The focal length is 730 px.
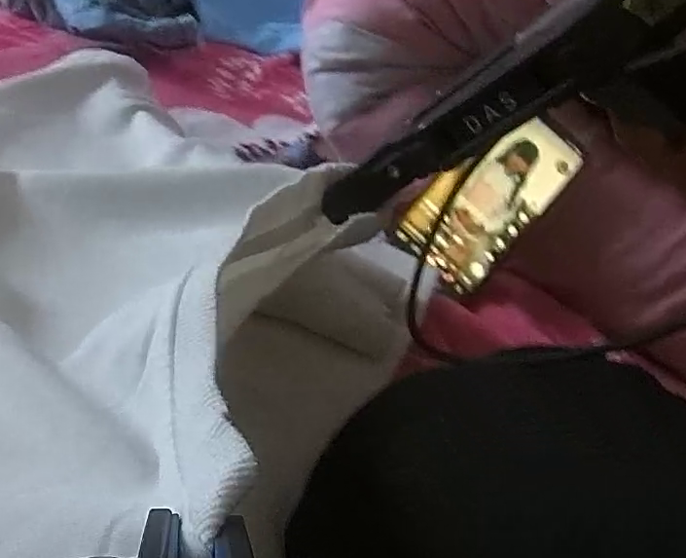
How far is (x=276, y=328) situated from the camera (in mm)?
340

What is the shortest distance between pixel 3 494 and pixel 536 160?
0.423 m

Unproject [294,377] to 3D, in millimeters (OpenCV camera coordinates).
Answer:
(-21, 43, 322)

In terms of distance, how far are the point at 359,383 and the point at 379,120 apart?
9.62 inches

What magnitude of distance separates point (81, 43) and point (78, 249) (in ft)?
1.406

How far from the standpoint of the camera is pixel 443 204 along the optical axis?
500 mm

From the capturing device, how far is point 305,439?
0.972 ft

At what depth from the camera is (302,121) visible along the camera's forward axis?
674 millimetres

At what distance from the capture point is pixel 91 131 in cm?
39.3

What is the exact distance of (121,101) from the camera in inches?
16.62

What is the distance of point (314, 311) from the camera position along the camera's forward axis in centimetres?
35.3

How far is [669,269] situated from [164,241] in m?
0.389

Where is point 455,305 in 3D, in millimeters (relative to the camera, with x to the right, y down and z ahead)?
(73, 16, 470)

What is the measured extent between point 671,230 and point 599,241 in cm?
5.9

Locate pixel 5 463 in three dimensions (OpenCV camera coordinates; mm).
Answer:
(-92, 50, 181)

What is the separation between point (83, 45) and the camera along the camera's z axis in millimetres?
634

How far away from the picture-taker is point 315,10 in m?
0.529
